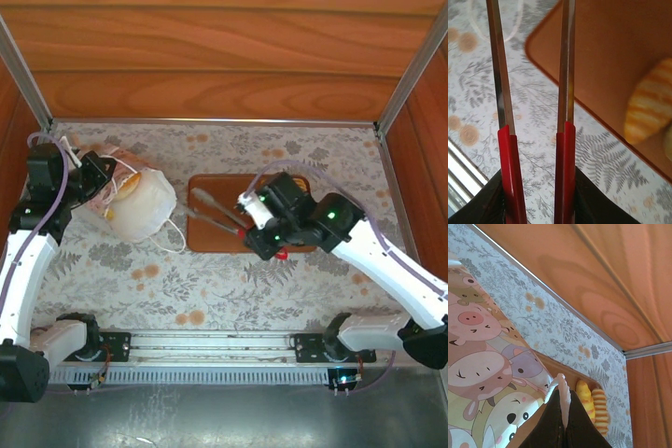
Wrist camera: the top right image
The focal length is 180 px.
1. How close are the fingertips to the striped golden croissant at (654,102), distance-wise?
approximately 0.234 m
